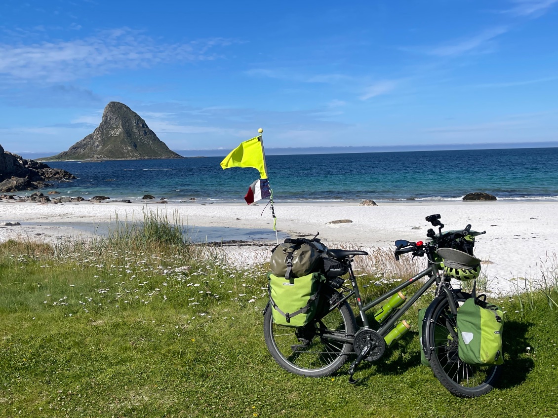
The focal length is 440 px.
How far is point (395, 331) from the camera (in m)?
4.477
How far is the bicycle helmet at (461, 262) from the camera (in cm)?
408.2
